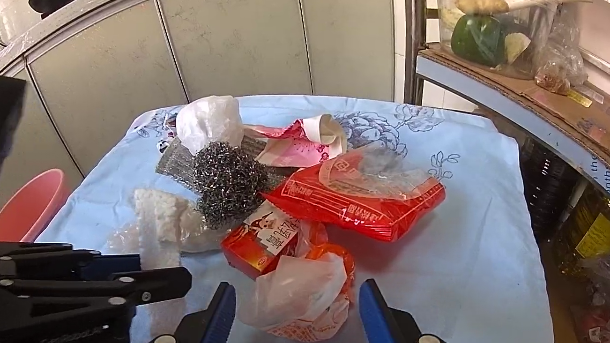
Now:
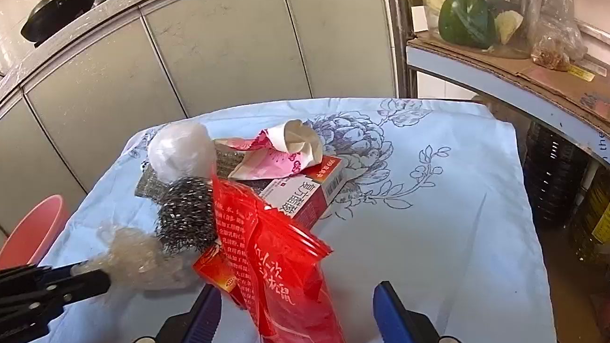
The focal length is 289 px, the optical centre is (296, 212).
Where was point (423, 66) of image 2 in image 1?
[432, 76]
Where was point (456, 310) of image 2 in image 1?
[467, 297]
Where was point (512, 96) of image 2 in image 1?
[513, 113]
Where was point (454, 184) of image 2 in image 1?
[463, 188]
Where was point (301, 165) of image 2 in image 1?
[329, 157]
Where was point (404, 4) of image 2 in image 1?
[420, 15]
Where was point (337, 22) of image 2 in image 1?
[345, 24]
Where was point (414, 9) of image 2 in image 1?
[429, 21]
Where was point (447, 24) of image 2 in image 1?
[460, 39]
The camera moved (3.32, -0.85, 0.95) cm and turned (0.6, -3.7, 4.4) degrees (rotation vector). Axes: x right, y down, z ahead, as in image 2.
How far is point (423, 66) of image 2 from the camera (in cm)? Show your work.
Match in image 1: (432, 76)
Lens distortion: too large to triangulate
Depth ≈ 39.3 cm
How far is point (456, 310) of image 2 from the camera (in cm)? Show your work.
Match in image 1: (467, 297)
Lens distortion: too large to triangulate
Depth ≈ 14.1 cm
